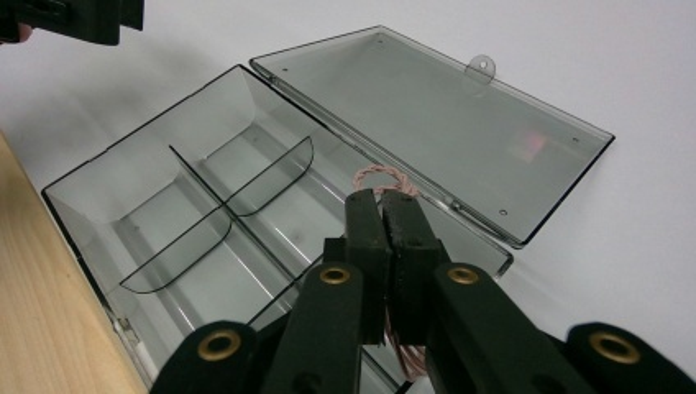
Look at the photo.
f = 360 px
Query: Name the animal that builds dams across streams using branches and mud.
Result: beaver
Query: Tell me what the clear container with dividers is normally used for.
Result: storing and sorting small items
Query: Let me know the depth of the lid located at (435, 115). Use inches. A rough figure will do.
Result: 9 in.
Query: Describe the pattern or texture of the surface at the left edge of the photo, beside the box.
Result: light wood grain
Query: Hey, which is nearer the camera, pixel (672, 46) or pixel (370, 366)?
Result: Pixel (370, 366).
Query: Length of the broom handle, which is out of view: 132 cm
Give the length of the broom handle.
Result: 132 cm
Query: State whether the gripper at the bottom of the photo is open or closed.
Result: closed
